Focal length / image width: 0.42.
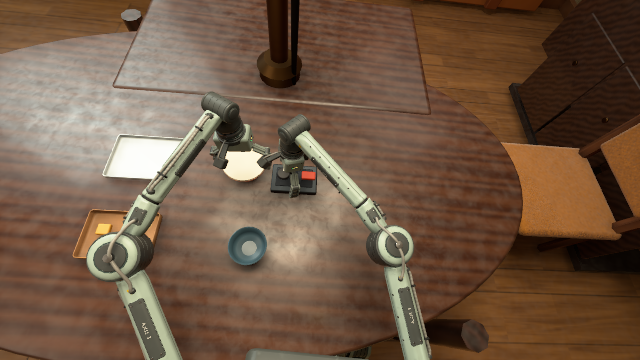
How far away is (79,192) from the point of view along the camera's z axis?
87.1 centimetres

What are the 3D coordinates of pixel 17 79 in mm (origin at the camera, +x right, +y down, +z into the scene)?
(-1110, -369, 1035)

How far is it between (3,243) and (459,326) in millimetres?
1357

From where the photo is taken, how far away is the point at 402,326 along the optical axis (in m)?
0.572

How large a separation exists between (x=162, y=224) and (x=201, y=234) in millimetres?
122

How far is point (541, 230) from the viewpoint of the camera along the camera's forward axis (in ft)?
4.335

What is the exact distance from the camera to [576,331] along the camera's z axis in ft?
5.173

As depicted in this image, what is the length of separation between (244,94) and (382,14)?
0.835 m

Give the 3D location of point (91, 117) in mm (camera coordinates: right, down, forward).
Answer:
(-803, -220, 991)

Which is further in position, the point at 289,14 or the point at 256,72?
the point at 289,14

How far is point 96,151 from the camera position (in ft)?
3.070

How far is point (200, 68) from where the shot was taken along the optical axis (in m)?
1.133

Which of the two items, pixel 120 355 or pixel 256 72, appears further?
pixel 256 72

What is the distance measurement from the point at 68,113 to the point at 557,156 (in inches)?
87.88

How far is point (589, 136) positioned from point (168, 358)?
2.232 meters

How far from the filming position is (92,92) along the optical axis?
103.9 centimetres

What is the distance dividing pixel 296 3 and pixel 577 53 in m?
1.907

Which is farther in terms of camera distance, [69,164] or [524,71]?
[524,71]

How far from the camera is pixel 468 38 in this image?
8.641ft

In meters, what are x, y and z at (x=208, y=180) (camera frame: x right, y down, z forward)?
(-0.366, 0.002, 0.927)

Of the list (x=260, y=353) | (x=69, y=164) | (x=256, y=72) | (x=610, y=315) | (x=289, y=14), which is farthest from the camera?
(x=610, y=315)

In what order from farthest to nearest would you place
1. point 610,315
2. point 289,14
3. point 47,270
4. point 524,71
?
1. point 524,71
2. point 610,315
3. point 289,14
4. point 47,270

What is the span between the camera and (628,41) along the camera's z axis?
1.479m
